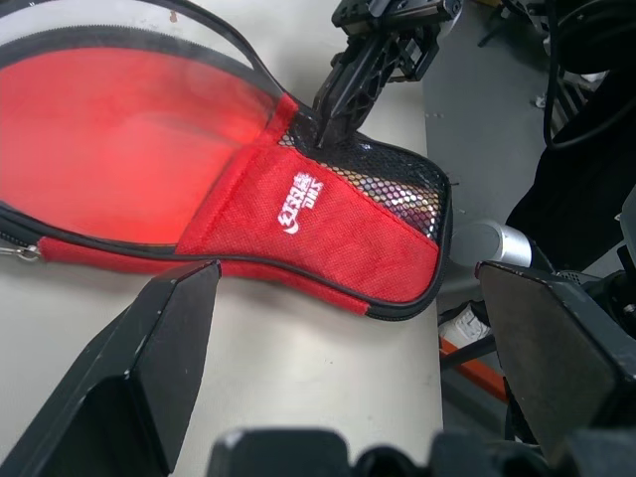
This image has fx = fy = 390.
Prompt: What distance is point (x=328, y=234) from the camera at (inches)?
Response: 8.1 inches.

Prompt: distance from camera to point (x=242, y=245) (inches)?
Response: 7.3 inches.

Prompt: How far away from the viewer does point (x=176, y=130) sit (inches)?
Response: 8.9 inches.

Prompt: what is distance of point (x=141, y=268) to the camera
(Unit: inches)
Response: 6.9 inches.

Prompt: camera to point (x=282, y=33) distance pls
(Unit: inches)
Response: 13.3 inches.

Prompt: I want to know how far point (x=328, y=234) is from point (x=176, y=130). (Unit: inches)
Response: 4.3 inches.

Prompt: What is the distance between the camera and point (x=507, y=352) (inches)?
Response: 3.5 inches.

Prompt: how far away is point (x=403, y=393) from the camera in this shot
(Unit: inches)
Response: 7.5 inches.

